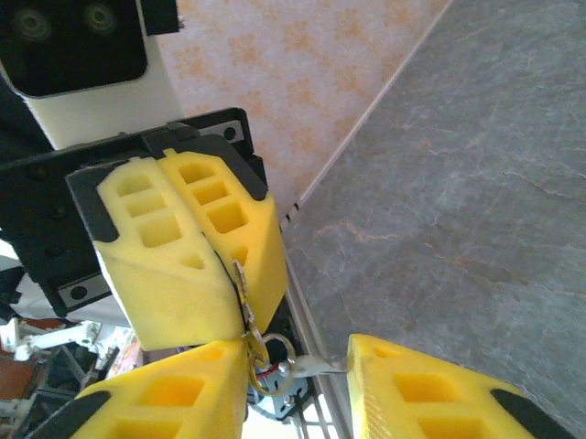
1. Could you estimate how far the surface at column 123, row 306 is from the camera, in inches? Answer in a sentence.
The surface at column 123, row 306 has a depth from the camera of 3.6 in.
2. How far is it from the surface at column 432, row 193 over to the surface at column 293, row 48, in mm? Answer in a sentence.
The distance separating the surface at column 432, row 193 and the surface at column 293, row 48 is roughly 376 mm.
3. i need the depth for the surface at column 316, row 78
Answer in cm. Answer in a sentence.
The depth of the surface at column 316, row 78 is 65.9 cm.
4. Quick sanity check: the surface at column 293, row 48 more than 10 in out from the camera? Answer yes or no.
Yes.
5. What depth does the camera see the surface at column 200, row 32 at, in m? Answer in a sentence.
Looking through the camera, the surface at column 200, row 32 is about 0.577 m away.
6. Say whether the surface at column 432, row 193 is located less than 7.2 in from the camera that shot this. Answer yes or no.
No.
